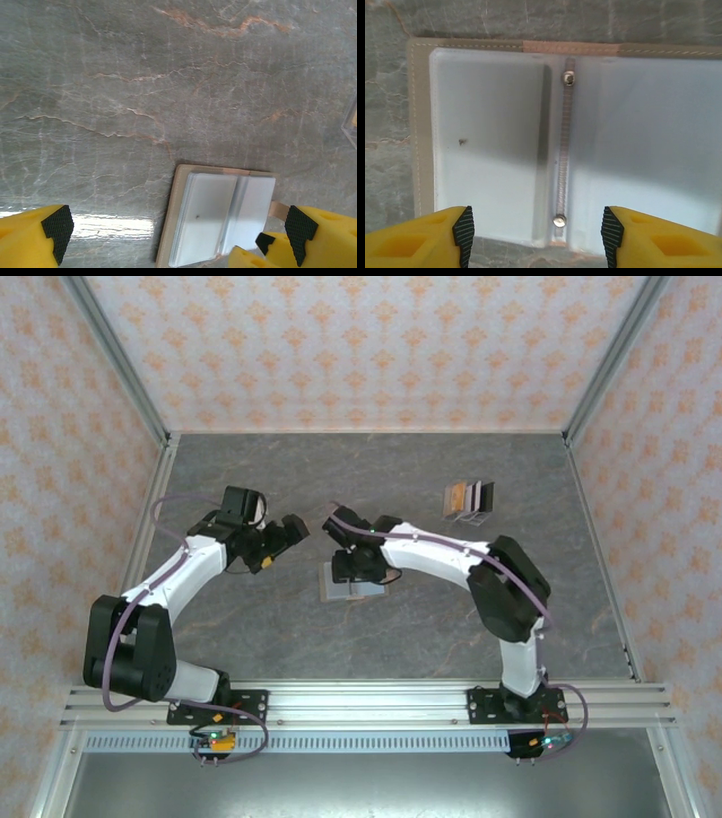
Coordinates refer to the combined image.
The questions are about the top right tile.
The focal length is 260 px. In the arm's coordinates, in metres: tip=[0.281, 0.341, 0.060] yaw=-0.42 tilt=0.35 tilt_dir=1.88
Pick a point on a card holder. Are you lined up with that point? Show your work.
Card holder: at (421, 129)
Going straight down, the gripper lands at: (554, 178)
Offset right in the picture ≈ -0.074 m
Offset up in the picture ≈ 0.019 m
Picture right, in the arm's axes = (cos(yaw), sin(yaw)) = (cos(-0.42), sin(-0.42)) = (0.913, -0.408)
Picture up, in the arm's axes = (-sin(yaw), cos(yaw)) = (0.408, 0.913)
Move = offset right × picture right + offset up × picture up = -0.074 × (0.913, -0.408) + 0.019 × (0.408, 0.913) = (-0.060, 0.048) m
Goal = tip + move = (0.281, 0.341) + (-0.060, 0.048) = (0.221, 0.389) m
Distance to move = √((-0.060)² + 0.048²) = 0.077 m
Lined up (within 0.02 m)? 0.077 ≥ 0.02, so no
